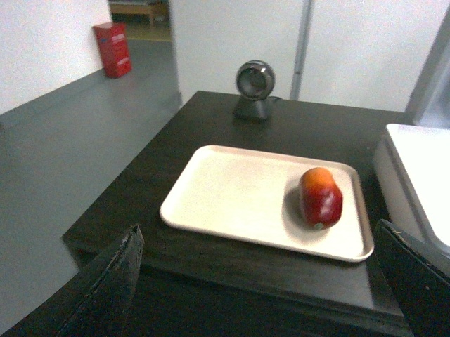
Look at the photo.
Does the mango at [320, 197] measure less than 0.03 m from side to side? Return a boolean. False
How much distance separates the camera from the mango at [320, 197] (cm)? Roughly 38.5 cm
